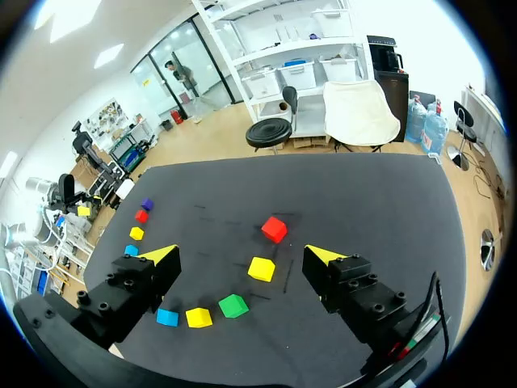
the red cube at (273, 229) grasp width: 4.3cm
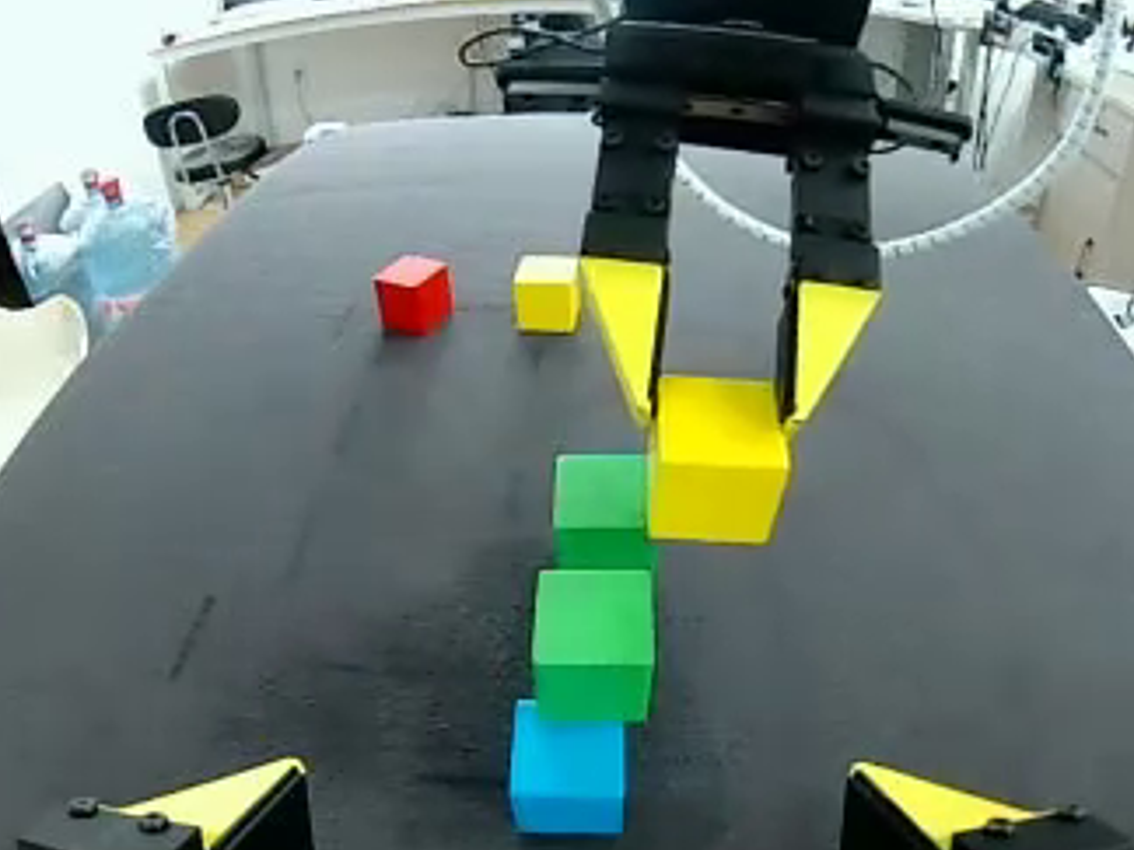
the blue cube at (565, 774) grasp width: 3.0cm
